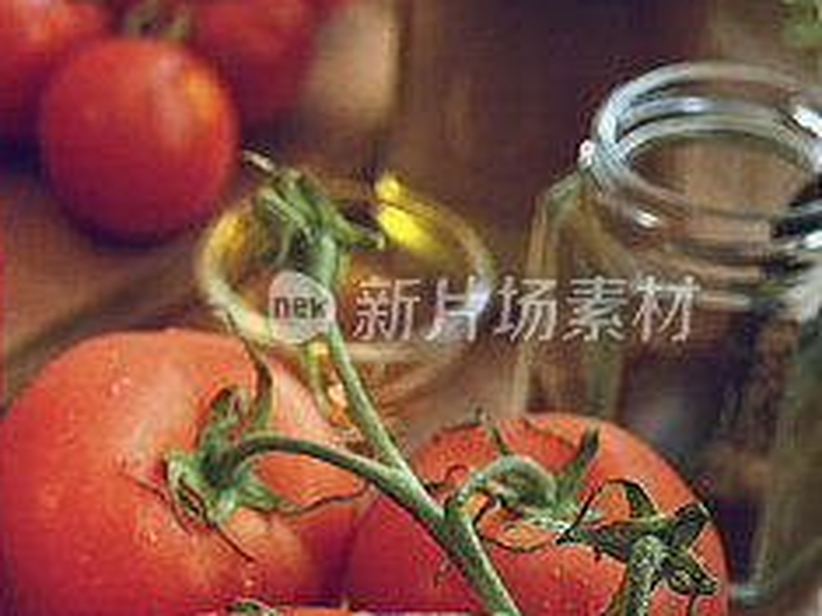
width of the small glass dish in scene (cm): 5.9
